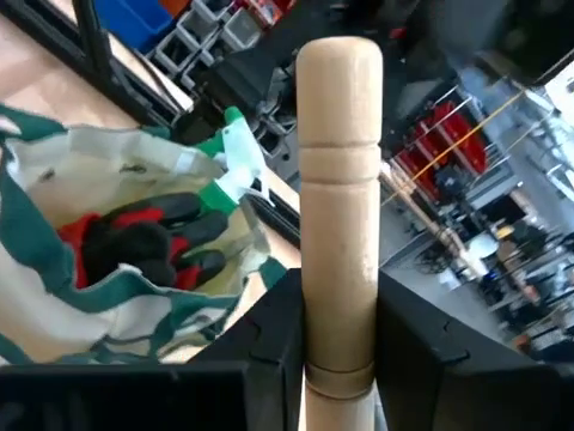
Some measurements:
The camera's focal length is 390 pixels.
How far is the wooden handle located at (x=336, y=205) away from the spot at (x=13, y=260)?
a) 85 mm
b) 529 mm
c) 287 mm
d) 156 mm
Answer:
d)
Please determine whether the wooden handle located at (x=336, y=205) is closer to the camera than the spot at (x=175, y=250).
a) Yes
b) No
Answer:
a)
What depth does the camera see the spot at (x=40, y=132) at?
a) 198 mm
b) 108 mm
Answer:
a)
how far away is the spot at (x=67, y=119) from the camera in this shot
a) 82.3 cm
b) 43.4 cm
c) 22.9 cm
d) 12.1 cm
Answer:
b)
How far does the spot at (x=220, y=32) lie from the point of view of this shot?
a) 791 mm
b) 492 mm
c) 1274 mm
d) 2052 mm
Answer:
d)
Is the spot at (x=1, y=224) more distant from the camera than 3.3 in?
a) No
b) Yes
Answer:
b)
